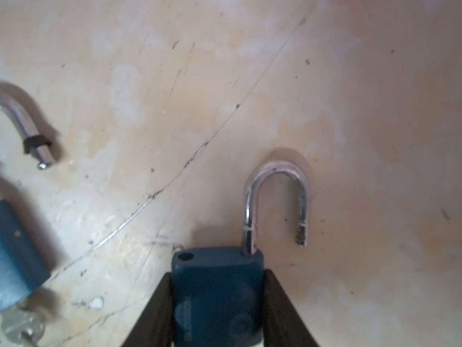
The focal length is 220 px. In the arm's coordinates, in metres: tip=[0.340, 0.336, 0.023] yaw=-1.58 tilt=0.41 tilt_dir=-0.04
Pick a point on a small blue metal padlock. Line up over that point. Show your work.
Small blue metal padlock: pixel (215, 309)
Spot straight below the gripper: (211, 287)
Error right in the picture ≈ 0.001 m
Error up in the picture ≈ -0.001 m
Picture right, in the arm's axes = (cos(yaw), sin(yaw)) = (cos(-1.58), sin(-1.58)) = (-0.009, -1.000)
Picture up, in the arm's axes = (-sin(yaw), cos(yaw)) = (1.000, -0.009)
Move = error right × picture right + error up × picture up = 0.001 × (-0.009, -1.000) + (-0.001) × (1.000, -0.009) = (-0.001, -0.001) m
New position = tip + move = (0.340, 0.336) + (-0.001, -0.001) = (0.339, 0.335) m
Length of the move = √((-0.001)² + (-0.001)²) = 0.001 m
Already lined up (within 0.02 m)? 0.001 < 0.02, so yes
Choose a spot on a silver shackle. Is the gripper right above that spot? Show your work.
Silver shackle: pixel (276, 167)
Spot straight below the gripper: (211, 287)
Error right in the picture ≈ 0.029 m
Error up in the picture ≈ 0.047 m
Picture right, in the arm's axes = (cos(yaw), sin(yaw)) = (cos(-1.58), sin(-1.58)) = (-0.009, -1.000)
Picture up, in the arm's axes = (-sin(yaw), cos(yaw)) = (1.000, -0.009)
Move = error right × picture right + error up × picture up = 0.029 × (-0.009, -1.000) + 0.047 × (1.000, -0.009) = (0.047, -0.029) m
New position = tip + move = (0.340, 0.336) + (0.047, -0.029) = (0.387, 0.307) m
Length of the move = √(0.047² + (-0.029)²) = 0.055 m
Lined up (within 0.02 m)? 0.055 ≥ 0.02, so no
